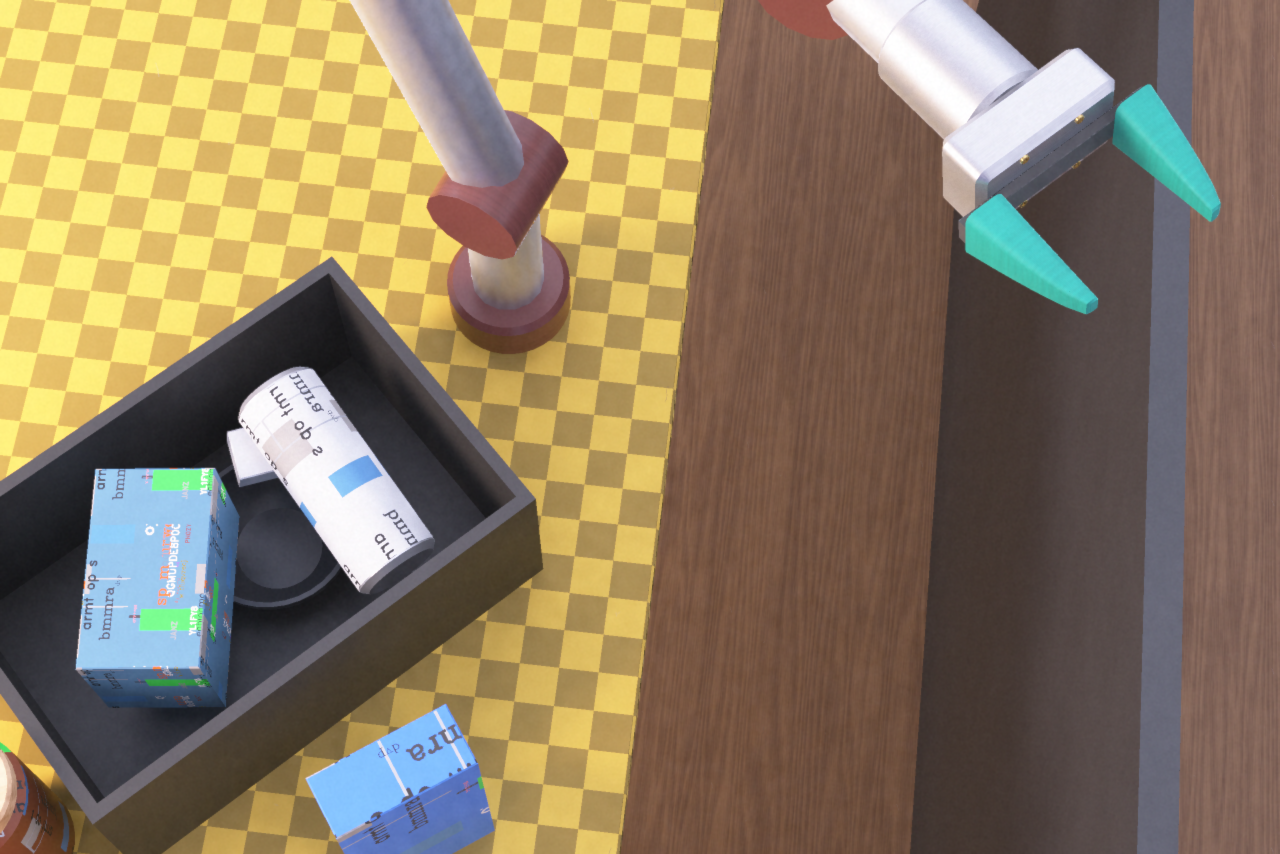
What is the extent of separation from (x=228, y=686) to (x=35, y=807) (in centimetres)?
15.8

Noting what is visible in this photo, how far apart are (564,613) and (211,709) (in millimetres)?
221

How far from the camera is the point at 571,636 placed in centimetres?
131.7

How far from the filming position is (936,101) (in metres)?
1.04

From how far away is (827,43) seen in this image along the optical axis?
2450 millimetres

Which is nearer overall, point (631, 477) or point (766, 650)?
point (631, 477)

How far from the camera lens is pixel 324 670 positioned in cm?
120.8

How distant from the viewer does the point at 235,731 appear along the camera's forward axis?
1187 millimetres

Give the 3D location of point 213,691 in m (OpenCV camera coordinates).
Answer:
(-0.244, 0.151, 1.226)

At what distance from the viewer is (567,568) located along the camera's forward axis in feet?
4.38

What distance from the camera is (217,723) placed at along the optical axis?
1171 millimetres

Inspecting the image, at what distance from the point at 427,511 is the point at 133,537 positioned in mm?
203

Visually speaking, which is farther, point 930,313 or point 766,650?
point 930,313

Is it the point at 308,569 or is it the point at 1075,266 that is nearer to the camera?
the point at 308,569

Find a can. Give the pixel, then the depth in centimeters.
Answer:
[336,479], 123.4 centimeters

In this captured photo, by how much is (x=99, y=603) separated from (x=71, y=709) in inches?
5.01

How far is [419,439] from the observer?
4.480 feet

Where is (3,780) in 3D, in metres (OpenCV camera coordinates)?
(-0.338, 0.188, 1.140)
